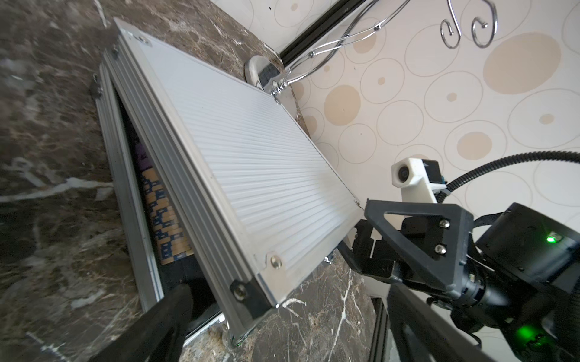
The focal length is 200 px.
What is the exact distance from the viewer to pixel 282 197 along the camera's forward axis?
15.8cm

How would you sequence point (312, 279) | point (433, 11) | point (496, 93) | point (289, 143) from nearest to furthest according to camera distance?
point (289, 143)
point (312, 279)
point (496, 93)
point (433, 11)

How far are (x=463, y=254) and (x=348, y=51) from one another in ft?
1.848

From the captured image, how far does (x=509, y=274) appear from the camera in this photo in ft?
0.602

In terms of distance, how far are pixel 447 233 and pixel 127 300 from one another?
24.8 cm

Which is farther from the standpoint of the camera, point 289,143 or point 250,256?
point 289,143

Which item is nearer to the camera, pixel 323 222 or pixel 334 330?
pixel 323 222

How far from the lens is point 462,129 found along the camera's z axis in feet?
1.491

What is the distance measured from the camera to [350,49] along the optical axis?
559 millimetres

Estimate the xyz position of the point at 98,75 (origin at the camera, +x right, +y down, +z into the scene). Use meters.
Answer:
(-0.150, -0.078, 0.160)

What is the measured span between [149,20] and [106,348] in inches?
12.52

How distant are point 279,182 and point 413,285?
0.172 meters

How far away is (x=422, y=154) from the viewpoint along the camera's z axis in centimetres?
49.6

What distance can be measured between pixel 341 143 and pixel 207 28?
0.411 metres

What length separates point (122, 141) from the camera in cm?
15.3

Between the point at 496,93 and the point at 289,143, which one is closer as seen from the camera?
the point at 289,143

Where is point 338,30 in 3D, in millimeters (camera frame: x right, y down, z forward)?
(141, -393, 567)

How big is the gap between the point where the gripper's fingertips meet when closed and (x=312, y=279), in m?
0.266

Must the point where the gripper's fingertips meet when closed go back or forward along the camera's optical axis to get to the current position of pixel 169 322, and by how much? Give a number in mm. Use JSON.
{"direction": "back", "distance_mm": 18}

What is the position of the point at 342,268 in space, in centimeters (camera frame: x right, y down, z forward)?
(11.9, 17.8, 44.1)

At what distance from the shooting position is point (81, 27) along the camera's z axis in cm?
18.2

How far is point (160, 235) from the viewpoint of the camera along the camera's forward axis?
149 mm

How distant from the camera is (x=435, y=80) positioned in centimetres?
47.0

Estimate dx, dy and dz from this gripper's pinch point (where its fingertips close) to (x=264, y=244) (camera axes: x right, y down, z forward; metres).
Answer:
(-0.013, -0.017, 0.019)

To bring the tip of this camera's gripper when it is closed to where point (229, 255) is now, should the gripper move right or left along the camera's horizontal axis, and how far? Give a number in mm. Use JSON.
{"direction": "left", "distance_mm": 30}

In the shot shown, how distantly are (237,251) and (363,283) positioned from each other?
0.503 m

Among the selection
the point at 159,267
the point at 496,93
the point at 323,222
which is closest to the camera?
the point at 159,267
